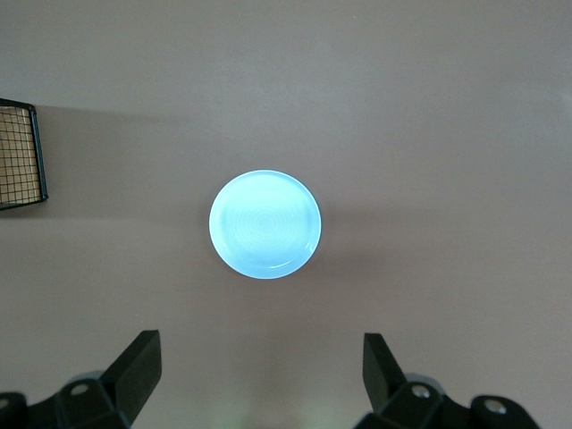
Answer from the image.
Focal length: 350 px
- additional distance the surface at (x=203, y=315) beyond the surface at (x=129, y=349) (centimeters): 49.7
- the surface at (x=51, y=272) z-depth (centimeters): 61.2
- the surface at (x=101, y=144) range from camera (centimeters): 56.8
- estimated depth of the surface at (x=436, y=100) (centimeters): 55.2
